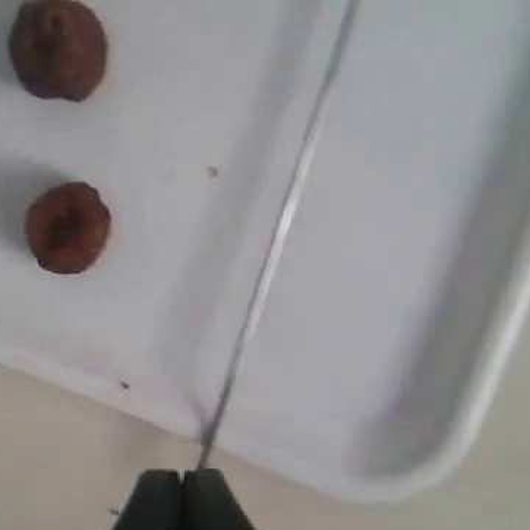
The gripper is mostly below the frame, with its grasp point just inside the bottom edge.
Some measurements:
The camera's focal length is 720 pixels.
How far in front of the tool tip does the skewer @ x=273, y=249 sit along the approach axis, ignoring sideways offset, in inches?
Approx. 4 inches.
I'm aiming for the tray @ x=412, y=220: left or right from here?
Going by the photo, right.
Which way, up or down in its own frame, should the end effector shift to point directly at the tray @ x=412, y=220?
Move the gripper up.
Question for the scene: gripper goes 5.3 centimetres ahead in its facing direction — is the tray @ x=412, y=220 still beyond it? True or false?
true
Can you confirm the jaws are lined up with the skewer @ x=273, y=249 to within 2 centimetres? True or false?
false
